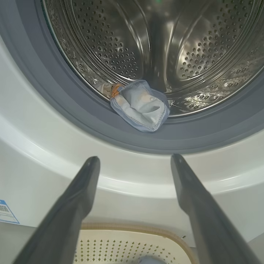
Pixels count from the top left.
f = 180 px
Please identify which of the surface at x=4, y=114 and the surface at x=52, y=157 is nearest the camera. the surface at x=4, y=114
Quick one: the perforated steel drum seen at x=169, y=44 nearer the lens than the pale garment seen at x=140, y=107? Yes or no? no
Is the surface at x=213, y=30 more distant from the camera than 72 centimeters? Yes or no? no
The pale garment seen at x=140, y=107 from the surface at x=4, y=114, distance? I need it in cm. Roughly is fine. 17 centimeters
